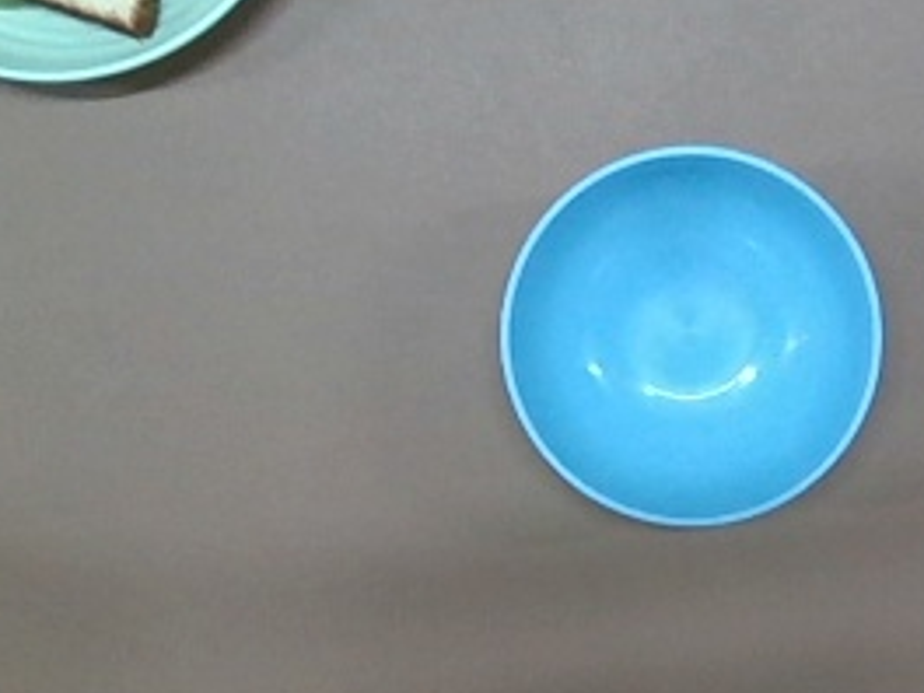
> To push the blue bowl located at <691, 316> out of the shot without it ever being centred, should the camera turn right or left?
Left
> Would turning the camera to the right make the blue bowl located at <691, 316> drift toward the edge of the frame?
No
